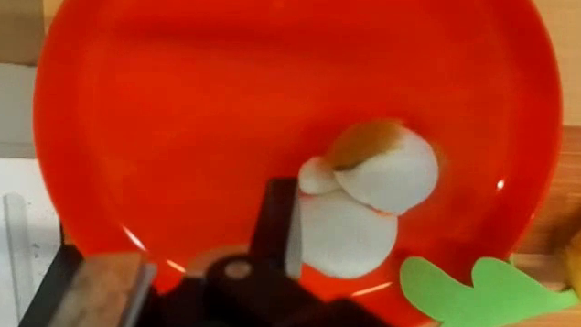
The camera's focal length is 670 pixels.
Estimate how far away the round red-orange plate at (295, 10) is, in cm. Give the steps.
Real size ≈ 18.0 cm
Opposite edges: (43, 50), (559, 133)
Size in pixels = √((559 − 43)² + (133 − 50)²) = 523 px
Depth = focal length × real size ÷ size in pixels = 670 × 18.0 ÷ 523 = 23.1 cm
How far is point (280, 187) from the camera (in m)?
0.14
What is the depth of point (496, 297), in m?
0.26
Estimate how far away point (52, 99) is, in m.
0.23
